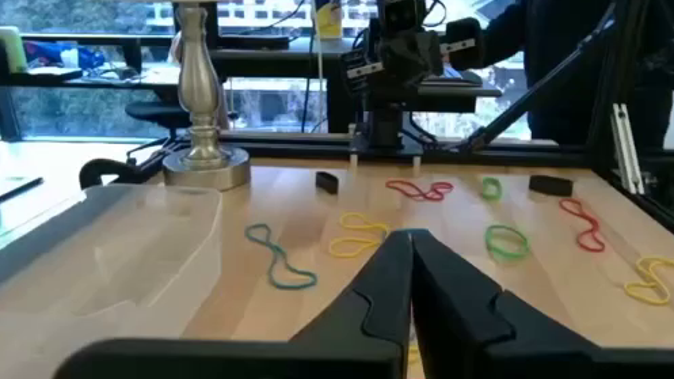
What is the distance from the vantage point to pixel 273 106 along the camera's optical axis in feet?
9.24

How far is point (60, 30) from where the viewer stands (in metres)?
3.02

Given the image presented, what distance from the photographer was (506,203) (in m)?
0.59

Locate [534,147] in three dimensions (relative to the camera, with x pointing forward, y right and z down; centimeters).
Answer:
(76.3, 35.3, -7.5)

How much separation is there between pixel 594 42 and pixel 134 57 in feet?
8.79

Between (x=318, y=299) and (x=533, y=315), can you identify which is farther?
(x=318, y=299)

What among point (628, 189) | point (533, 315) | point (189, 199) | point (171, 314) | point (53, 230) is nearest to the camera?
point (533, 315)

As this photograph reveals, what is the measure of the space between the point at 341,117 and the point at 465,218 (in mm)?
596

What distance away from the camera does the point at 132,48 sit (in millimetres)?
2707

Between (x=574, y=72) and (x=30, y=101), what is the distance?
401.5 cm

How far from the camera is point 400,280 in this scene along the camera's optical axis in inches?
3.04

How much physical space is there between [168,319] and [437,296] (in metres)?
0.30

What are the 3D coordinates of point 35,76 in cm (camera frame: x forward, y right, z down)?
(209.2, -141.3, -53.0)

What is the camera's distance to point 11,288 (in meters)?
0.41

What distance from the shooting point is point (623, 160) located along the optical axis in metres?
0.65

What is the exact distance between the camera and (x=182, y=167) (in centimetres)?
63.6

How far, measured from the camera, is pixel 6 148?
3621 mm

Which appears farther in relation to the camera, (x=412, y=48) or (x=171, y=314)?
(x=412, y=48)

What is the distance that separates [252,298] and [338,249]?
0.12 meters

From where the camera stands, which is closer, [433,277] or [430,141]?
[433,277]

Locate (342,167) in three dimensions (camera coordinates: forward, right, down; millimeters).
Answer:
(729, 10, -36)

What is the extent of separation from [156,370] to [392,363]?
0.063 feet

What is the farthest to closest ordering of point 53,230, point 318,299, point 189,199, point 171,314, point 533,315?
1. point 53,230
2. point 189,199
3. point 318,299
4. point 171,314
5. point 533,315
